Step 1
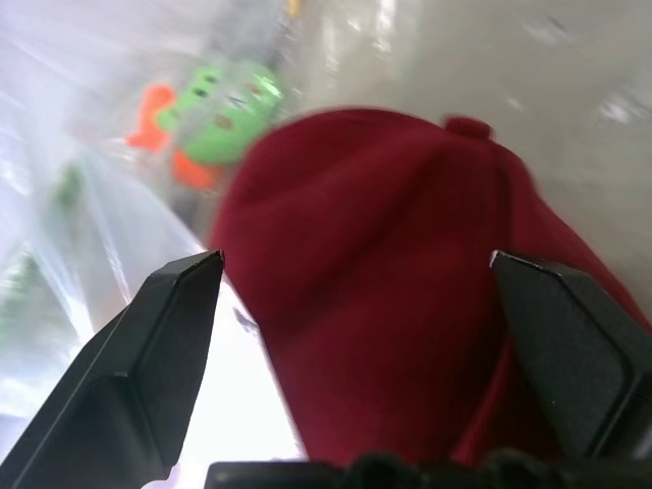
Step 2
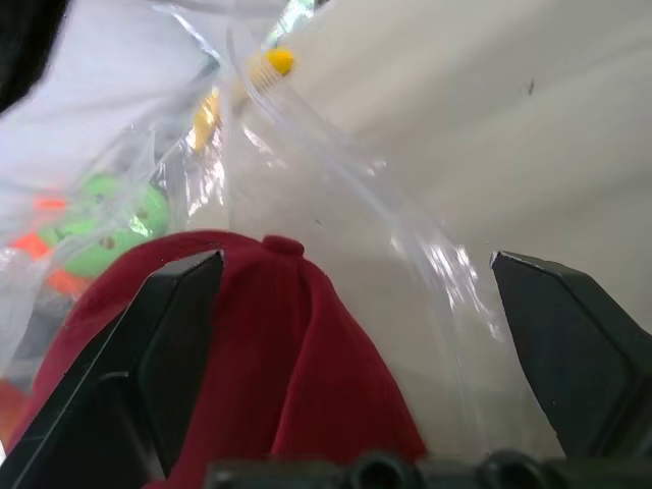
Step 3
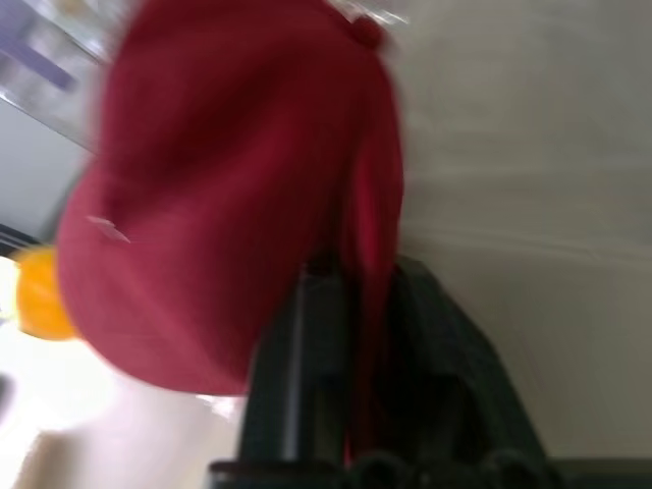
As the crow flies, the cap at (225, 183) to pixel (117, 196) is 26 mm.
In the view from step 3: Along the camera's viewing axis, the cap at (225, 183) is 81 mm out.
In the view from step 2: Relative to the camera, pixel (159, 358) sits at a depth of 65 mm.
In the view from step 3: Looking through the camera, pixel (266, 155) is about 81 mm away.
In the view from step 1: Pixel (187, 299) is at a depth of 79 mm.
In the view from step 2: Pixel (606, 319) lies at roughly 67 mm from the camera.
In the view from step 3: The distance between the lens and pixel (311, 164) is 82 mm.
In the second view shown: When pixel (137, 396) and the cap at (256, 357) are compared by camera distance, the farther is the cap at (256, 357).
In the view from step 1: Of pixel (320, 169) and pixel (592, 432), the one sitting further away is pixel (320, 169).
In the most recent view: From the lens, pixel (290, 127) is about 83 mm away.
